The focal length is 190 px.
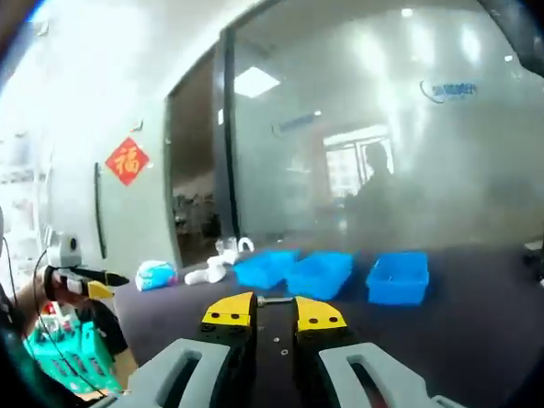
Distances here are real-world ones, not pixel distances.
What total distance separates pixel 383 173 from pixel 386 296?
1.399ft

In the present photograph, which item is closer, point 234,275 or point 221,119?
point 234,275

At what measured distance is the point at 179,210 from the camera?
1628 millimetres

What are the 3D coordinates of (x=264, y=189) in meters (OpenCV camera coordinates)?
(-0.036, -0.066, 0.910)

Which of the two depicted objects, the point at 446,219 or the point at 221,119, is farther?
the point at 221,119

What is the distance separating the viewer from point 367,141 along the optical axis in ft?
1.93

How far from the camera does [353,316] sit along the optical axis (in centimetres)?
27.3

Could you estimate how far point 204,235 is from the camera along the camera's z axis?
4.831 feet

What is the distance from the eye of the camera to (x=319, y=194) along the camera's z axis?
0.73 meters

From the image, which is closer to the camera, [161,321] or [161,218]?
[161,321]

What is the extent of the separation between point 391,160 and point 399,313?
1.589 ft

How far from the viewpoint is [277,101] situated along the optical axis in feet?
2.65

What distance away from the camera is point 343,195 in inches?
26.39

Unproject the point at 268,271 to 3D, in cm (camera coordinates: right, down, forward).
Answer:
(-0.9, 16.9, 46.7)

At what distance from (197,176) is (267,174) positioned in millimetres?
751

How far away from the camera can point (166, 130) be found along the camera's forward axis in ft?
5.29

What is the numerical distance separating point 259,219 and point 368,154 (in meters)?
0.58
